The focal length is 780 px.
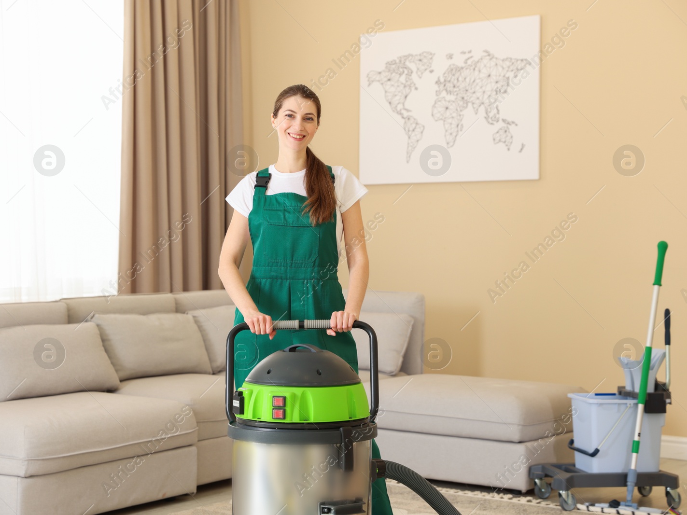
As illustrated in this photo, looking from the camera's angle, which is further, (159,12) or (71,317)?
(159,12)

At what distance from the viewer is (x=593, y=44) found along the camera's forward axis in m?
4.30

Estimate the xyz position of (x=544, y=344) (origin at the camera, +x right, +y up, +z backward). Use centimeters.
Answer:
(114, -50, -441)

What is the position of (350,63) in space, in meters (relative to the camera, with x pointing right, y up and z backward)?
(0.04, 1.25, -4.98)

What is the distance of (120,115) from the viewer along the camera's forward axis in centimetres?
438

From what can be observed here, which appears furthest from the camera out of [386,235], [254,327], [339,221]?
[386,235]

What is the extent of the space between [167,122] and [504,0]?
2.10 metres

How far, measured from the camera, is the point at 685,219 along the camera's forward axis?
13.4 feet

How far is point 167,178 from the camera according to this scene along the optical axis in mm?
4592

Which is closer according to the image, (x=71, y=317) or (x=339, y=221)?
(x=339, y=221)

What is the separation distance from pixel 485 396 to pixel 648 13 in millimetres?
2310

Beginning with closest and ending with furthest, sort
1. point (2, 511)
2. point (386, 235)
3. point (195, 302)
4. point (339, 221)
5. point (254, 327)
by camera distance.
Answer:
point (254, 327), point (339, 221), point (2, 511), point (195, 302), point (386, 235)

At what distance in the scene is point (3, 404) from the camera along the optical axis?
113 inches

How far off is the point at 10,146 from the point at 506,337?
9.38 ft

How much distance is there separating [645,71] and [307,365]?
3.52 metres

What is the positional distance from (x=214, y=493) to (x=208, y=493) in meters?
0.03

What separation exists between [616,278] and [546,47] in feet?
4.45

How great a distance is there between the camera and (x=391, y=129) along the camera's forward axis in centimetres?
483

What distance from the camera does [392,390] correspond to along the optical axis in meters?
3.61

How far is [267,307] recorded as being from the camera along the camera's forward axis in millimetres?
1755

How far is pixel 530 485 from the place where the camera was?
324 centimetres

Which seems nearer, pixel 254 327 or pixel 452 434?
pixel 254 327

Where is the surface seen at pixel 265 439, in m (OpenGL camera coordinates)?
(-0.13, -0.30, -1.27)
